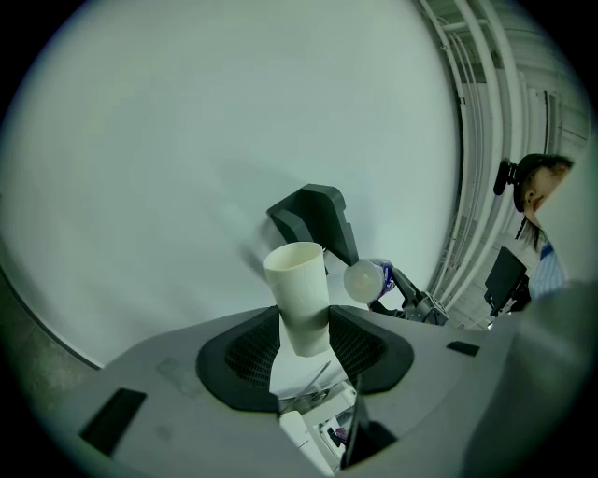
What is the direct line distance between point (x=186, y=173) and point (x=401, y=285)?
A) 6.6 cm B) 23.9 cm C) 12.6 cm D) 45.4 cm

D) 45.4 cm

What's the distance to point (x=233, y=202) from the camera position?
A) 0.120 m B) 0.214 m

B) 0.214 m

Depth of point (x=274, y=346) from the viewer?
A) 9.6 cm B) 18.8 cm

A) 9.6 cm

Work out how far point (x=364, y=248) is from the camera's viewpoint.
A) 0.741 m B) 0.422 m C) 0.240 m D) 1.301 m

B) 0.422 m

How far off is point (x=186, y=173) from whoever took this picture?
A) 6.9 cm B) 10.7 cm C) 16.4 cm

C) 16.4 cm

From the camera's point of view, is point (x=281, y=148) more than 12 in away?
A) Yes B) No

B) No

